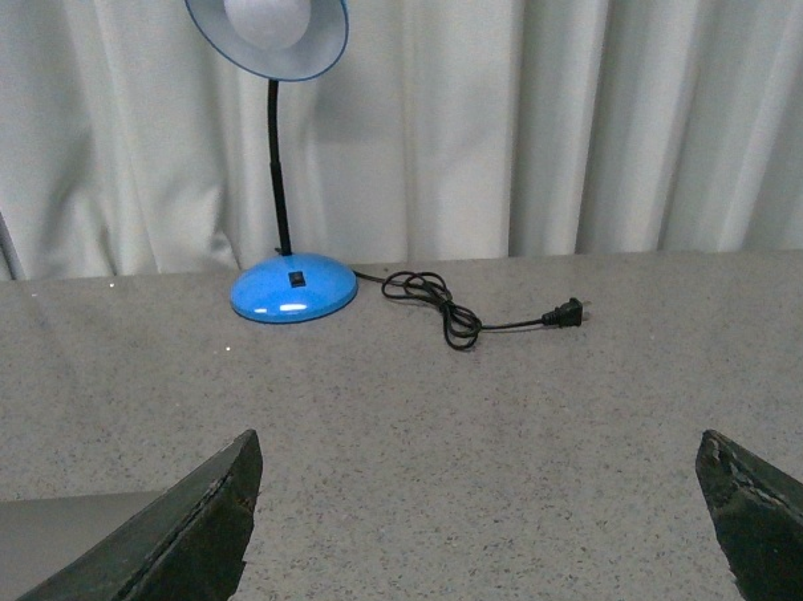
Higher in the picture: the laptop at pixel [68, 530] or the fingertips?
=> The fingertips are higher in the picture.
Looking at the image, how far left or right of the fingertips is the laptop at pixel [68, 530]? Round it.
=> Best guess: 23 cm to the left.
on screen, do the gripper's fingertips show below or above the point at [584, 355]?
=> The gripper's fingertips appear below the point at [584, 355] in the picture.
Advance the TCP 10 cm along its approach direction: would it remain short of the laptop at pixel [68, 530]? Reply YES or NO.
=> YES
